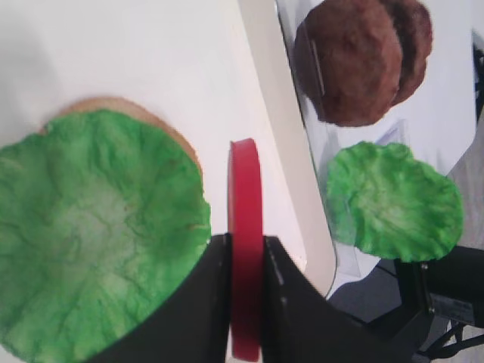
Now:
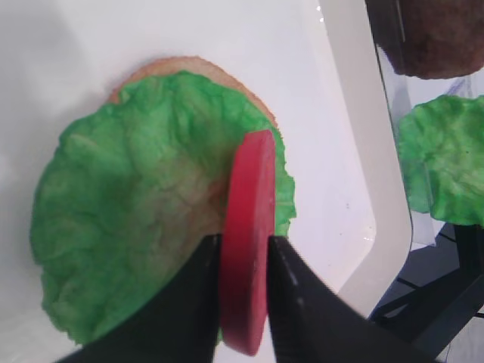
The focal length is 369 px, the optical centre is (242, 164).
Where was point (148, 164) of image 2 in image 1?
[68, 185]
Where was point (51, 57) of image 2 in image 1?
out of view
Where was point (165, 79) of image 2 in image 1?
[87, 115]
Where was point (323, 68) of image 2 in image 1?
[252, 112]
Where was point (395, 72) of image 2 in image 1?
[319, 119]
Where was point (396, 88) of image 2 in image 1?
[329, 134]
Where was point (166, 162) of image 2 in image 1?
[86, 185]
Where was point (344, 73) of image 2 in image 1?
[272, 118]
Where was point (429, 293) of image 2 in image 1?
[371, 327]
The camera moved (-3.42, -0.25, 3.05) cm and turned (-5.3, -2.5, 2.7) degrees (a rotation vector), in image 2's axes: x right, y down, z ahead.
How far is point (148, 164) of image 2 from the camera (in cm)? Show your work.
Same point in image 1: (68, 185)
Lens distortion: small
Corrected for the turn = (68, 185) rotated by (5.3, 2.5, -2.7) degrees = (88, 158)
Disparity in x = 88 − 148 = -60 px
Pixels from centre = 88 − 242 = -154 px
Depth = (focal length × move right − pixels from centre × move ahead) ÷ disparity = (369 × (-3.42) − (-154) × 3.05) ÷ (-60) = (-1261.98 − (-469.7)) ÷ (-60) = -792.28 ÷ (-60) = 13.2 cm
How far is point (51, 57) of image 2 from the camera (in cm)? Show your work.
Same point in image 1: out of view, so can't triangulate
Depth by eye ≈ 13.1 cm
